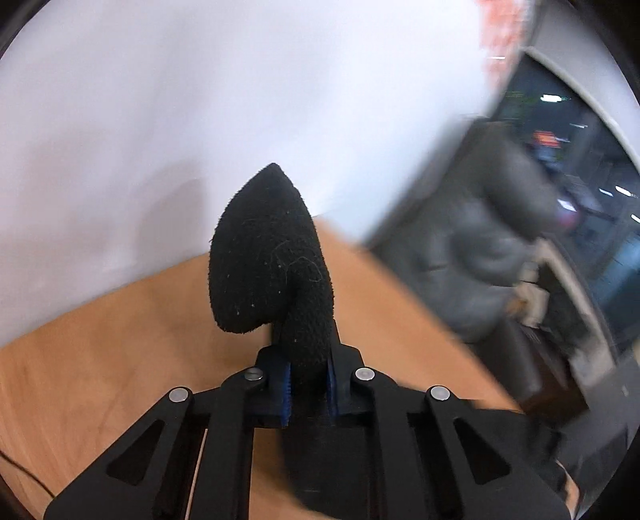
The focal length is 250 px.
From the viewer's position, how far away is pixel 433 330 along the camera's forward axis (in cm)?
35.0

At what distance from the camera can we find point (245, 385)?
0.228ft

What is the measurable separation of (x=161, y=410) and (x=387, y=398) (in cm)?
6.9

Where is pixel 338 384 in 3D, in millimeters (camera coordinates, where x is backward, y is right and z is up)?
(-74, 8, -40)

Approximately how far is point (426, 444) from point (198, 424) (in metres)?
0.071

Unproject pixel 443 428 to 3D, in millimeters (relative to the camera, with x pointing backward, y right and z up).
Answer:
(-49, 35, -45)

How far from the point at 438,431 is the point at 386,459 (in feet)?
0.062

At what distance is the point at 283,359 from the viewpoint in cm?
8.9

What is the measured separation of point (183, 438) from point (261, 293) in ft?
0.188

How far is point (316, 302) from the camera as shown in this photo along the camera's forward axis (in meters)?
0.086

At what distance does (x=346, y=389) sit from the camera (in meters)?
0.072

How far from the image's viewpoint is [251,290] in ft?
0.289

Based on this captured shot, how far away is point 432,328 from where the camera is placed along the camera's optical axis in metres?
0.353

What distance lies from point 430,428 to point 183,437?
71 millimetres

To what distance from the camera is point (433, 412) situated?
0.182ft

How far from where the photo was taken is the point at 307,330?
8.5 centimetres

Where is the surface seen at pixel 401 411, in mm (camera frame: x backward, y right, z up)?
(-57, 24, -41)
